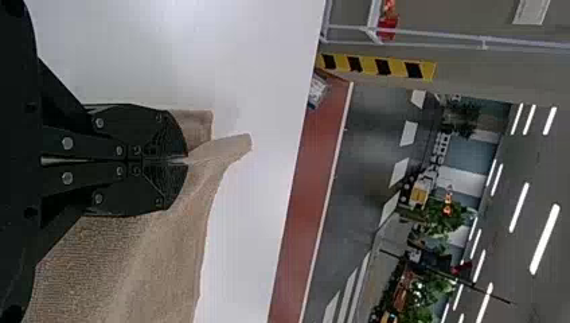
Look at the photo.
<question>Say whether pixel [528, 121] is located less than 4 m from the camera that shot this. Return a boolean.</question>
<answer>false</answer>
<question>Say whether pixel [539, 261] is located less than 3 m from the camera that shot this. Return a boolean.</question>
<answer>false</answer>
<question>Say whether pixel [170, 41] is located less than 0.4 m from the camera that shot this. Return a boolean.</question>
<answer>true</answer>
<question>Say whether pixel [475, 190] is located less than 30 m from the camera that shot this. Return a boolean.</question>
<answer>true</answer>
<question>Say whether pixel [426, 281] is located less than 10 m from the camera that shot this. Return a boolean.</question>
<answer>false</answer>
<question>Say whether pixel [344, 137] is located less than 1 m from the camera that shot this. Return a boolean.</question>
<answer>false</answer>
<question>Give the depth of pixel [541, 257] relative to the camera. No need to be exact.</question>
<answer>4.8 m</answer>
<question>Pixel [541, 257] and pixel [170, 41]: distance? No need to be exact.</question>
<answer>6.5 m</answer>
